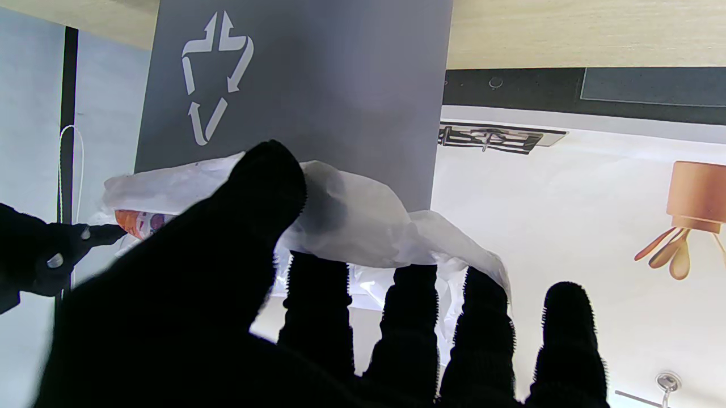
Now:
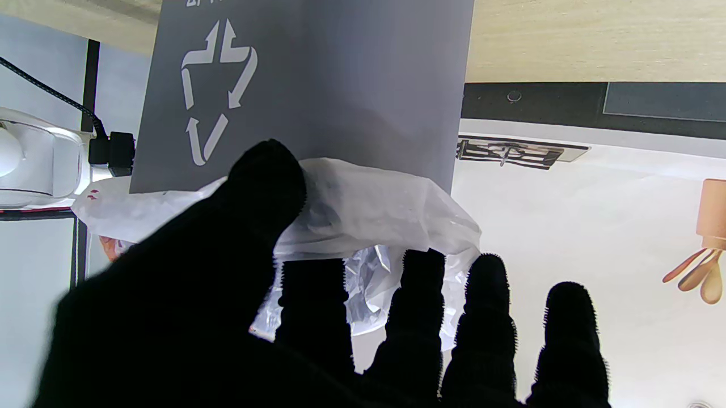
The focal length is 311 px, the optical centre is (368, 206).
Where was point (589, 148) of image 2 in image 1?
[566, 133]
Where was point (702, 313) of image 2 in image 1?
[671, 288]
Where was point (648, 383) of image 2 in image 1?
[619, 355]
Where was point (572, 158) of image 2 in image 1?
[550, 143]
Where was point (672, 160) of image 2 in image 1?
[645, 144]
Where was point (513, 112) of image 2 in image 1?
[494, 98]
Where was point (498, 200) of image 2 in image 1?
[481, 185]
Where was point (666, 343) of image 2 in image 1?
[636, 318]
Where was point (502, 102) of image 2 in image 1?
[484, 89]
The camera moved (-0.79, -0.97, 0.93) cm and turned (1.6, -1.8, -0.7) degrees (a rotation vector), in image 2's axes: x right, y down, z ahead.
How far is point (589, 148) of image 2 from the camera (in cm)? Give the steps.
Same point in image 1: (566, 133)
Lens distortion: small
With the camera's turn undone = (566, 133) rotated by (-1.6, 1.8, 0.7) degrees = (580, 143)
Shift in x = 580 - 589 = -9 px, too small to triangulate
Depth: about 48.4 cm
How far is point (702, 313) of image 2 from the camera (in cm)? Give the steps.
Same point in image 1: (671, 288)
Lens distortion: too large to triangulate
Depth: about 40.8 cm
